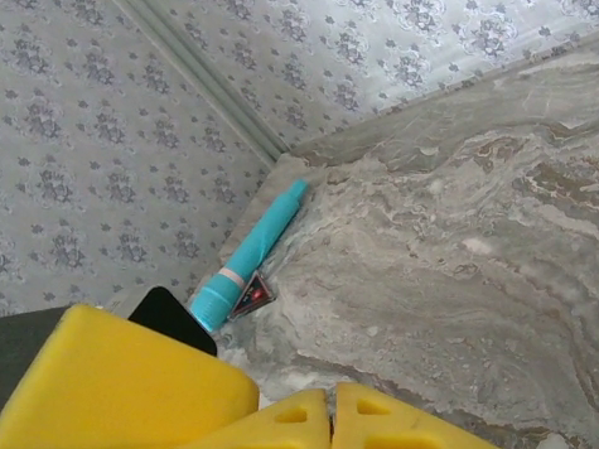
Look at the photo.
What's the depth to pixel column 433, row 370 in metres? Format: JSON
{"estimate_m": 0.354}
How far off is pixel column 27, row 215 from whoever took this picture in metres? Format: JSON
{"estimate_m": 0.631}
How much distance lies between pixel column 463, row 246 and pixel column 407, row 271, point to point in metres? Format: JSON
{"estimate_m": 0.055}
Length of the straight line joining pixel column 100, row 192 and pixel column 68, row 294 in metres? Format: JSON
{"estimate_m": 0.145}
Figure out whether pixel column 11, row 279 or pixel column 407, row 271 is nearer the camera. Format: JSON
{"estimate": "pixel column 407, row 271"}
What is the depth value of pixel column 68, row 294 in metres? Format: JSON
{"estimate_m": 0.650}
